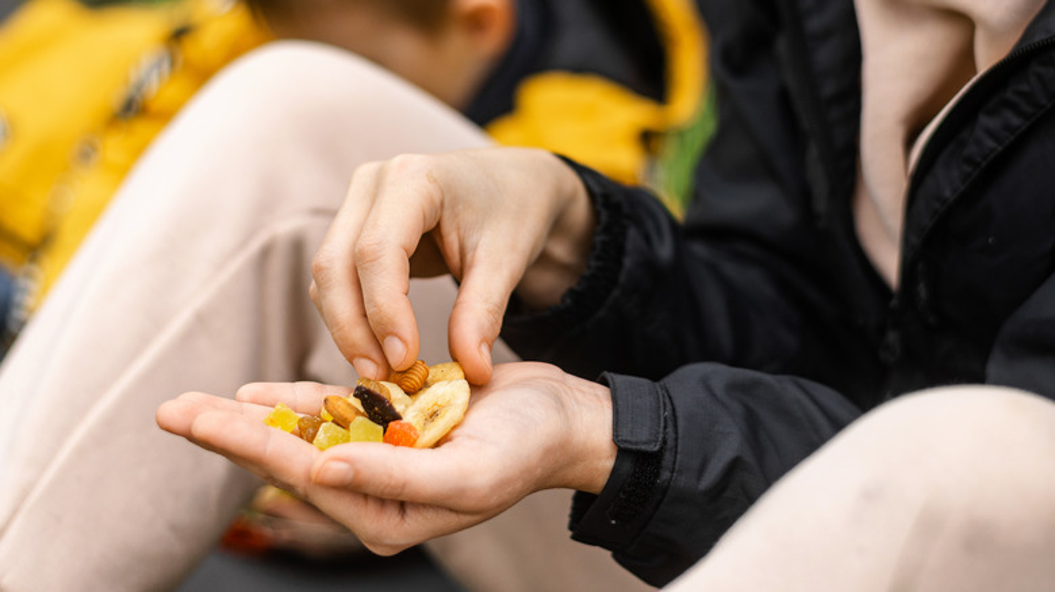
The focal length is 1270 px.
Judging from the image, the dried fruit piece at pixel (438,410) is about 33 millimeters long.
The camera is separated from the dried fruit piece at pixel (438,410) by 508 millimeters.
